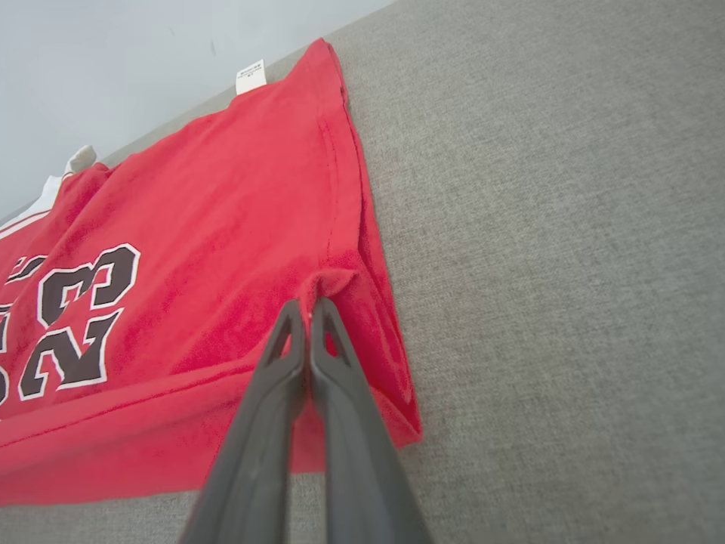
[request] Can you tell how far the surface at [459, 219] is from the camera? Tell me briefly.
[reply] About 16.0cm from the camera.
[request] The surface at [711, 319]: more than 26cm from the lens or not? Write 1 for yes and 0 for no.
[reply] 0
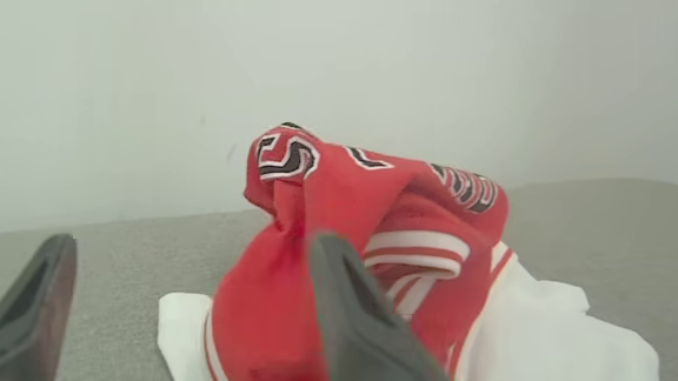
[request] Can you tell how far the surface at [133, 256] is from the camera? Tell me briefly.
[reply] About 36.0cm from the camera.
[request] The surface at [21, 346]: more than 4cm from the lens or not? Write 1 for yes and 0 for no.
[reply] 1
